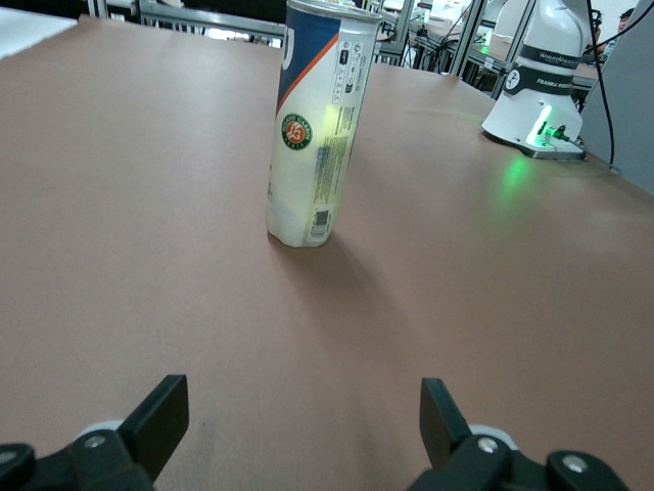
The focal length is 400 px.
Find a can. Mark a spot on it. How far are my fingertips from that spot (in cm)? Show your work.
Where the fingertips would meet: pixel (305, 399), depth ≈ 16.4 cm
Can: pixel (330, 38), depth ≈ 28.6 cm
Ahead = object depth - fingertip depth = 28.6 - 16.4 = 12.2 cm
Right of the fingertips ≈ 1.1 cm
Down from the fingertips ≈ -21.6 cm
Total distance = √(ahead² + right² + down²) = √(12.2² + 1.1² + (-21.6)²) = 24.8 cm
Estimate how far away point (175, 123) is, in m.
0.61
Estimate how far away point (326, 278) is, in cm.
36.7
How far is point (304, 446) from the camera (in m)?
0.23
